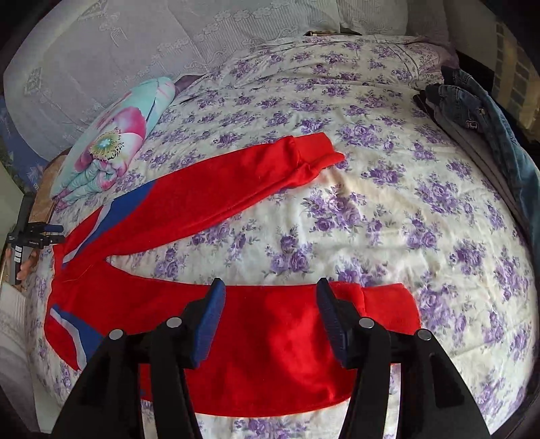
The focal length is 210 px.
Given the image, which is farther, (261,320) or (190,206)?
(190,206)

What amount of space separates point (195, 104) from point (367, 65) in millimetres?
486

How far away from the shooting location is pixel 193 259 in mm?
245

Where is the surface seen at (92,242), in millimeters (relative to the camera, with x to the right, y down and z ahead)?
(-341, 23, 289)

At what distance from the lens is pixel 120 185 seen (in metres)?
0.364

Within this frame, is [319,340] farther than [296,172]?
No

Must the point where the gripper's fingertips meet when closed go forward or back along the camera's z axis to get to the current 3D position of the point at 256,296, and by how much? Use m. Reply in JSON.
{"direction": "forward", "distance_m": 0.059}

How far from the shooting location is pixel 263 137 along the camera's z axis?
340 millimetres

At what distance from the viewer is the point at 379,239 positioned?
20.7 centimetres

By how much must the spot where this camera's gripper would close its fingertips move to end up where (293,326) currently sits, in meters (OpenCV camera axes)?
(0.018, 0.047, 0.037)

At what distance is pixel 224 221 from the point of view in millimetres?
262

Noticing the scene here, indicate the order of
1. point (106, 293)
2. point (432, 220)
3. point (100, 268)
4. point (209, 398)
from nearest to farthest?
point (209, 398) → point (432, 220) → point (106, 293) → point (100, 268)

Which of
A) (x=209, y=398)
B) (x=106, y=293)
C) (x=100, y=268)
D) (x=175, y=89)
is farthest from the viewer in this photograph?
(x=175, y=89)

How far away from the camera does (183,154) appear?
0.379 metres

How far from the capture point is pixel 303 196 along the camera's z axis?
0.254 m

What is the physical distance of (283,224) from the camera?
0.237 metres

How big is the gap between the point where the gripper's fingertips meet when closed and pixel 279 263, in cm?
8.6

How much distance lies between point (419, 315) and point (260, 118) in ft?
1.382

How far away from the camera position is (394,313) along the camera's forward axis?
0.487 ft

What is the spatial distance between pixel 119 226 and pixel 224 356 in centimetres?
28.8

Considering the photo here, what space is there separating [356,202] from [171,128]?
0.509m

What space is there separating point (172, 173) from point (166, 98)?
1.323 feet

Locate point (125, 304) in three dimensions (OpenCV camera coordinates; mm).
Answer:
(-196, 99, 216)

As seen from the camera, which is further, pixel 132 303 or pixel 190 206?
pixel 190 206

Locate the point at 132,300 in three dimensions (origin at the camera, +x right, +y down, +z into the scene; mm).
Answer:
(-183, 92, 217)

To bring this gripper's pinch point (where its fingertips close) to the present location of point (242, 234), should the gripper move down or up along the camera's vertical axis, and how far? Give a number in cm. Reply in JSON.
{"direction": "up", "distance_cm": 3.1}

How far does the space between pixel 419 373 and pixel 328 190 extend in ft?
0.763
